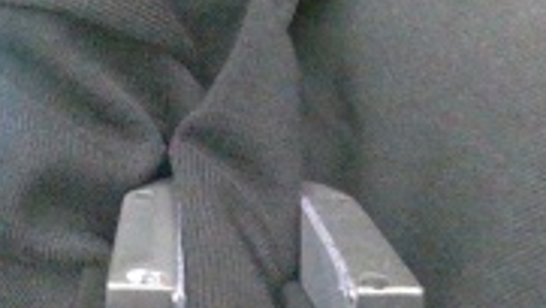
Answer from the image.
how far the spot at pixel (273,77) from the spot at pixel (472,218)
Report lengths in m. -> 0.036 m or so.
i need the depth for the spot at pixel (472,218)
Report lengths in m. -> Estimated at 0.102 m.
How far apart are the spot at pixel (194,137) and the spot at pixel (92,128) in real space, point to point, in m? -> Straight line: 0.015 m.
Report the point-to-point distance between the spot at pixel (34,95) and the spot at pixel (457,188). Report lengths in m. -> It's about 0.064 m.
